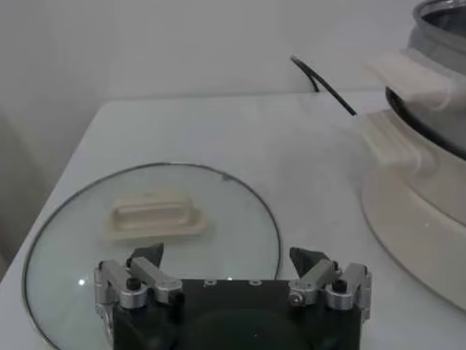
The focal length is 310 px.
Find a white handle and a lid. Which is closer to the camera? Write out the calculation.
White handle: at (430, 86), depth: about 21.9 cm
Lid: at (233, 250), depth: about 34.3 cm
Comparison: 21.9 < 34.3
Closer: white handle
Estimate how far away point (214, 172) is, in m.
0.446
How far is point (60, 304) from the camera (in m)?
0.295
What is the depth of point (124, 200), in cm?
32.9
